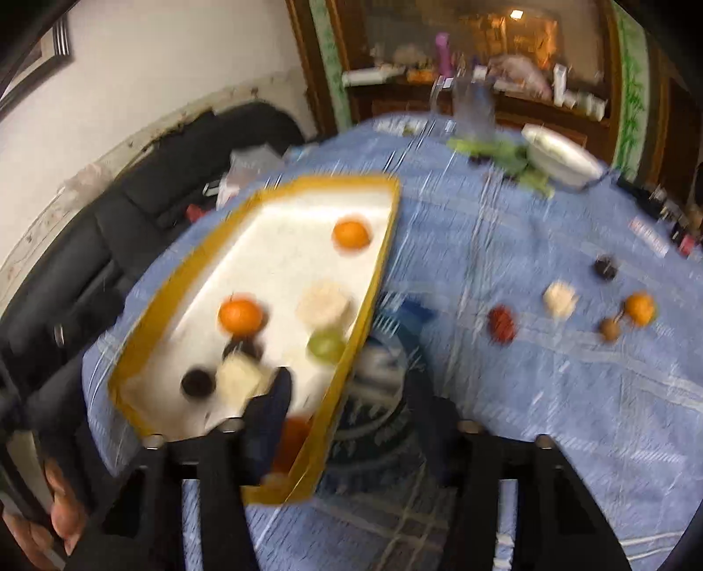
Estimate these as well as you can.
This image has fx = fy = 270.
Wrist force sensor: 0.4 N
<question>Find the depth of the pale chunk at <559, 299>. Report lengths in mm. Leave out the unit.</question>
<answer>162</answer>
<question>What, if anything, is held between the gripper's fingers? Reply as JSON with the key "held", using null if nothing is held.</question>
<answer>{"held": null}</answer>
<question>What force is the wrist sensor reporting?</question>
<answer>0.4 N</answer>
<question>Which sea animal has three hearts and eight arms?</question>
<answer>An octopus has three hearts and eight arms.</answer>
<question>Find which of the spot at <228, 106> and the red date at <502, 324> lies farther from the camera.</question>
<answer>spot at <228, 106></answer>
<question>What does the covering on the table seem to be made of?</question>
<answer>Fabric</answer>
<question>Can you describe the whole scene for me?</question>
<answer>A gripper is poised over a table with a blue patterned cloth, beside a white tray with a yellow rim that holds small round and pale items. More small items are scattered on the cloth to the right, with a clear pitcher, a white dish and some green leaves farther back. A black sofa stands along the wall on the left, and a wooden cabinet with a mirror or glass panel is in the background.</answer>
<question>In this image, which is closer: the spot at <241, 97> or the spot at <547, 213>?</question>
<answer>spot at <547, 213></answer>
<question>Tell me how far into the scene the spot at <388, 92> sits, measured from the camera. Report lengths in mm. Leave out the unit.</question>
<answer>927</answer>
